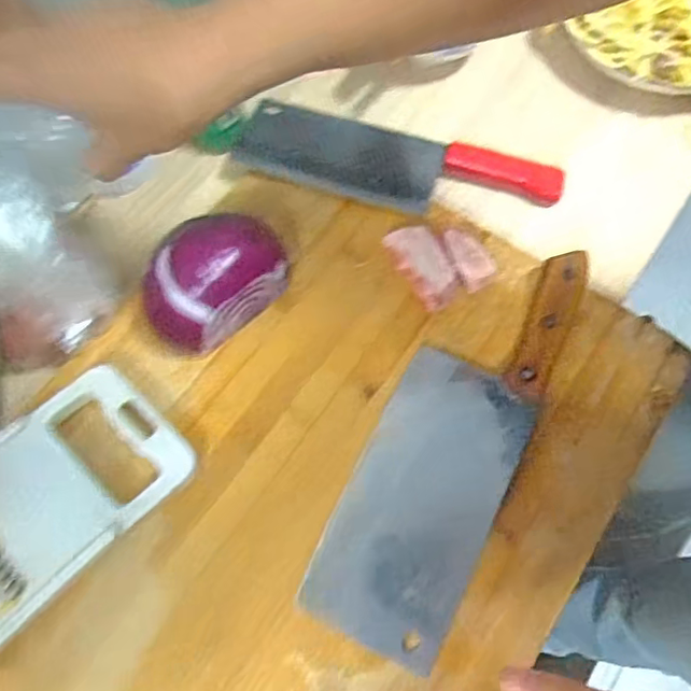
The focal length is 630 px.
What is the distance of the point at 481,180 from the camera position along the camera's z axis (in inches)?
20.44

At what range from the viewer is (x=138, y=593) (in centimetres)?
38.7

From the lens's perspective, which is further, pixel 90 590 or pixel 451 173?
pixel 451 173

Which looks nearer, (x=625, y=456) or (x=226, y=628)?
(x=226, y=628)

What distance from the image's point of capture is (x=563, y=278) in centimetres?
44.1

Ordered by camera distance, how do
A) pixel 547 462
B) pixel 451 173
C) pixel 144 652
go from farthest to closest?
pixel 451 173 → pixel 547 462 → pixel 144 652

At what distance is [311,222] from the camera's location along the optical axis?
0.493 metres

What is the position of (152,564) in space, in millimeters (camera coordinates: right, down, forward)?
(-120, 136, 392)

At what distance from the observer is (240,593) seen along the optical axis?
0.388m

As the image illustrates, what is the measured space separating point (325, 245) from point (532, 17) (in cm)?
24.7

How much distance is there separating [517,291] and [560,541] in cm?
17.8

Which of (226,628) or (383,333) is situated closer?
(226,628)

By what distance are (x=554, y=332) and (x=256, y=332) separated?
20.9cm

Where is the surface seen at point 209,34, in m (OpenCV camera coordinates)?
(-0.054, -0.123, 0.251)

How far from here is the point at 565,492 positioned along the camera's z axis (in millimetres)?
413

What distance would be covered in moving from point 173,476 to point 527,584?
0.232 metres

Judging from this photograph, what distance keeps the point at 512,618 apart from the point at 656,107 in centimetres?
44.3

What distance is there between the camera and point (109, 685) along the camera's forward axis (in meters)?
0.368

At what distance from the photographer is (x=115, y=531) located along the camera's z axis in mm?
378

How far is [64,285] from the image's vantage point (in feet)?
1.225

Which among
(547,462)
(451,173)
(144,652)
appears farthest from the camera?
(451,173)

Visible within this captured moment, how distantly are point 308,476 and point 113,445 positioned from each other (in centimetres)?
13.3

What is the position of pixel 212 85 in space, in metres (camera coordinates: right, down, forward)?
(-0.055, -0.108, 0.263)
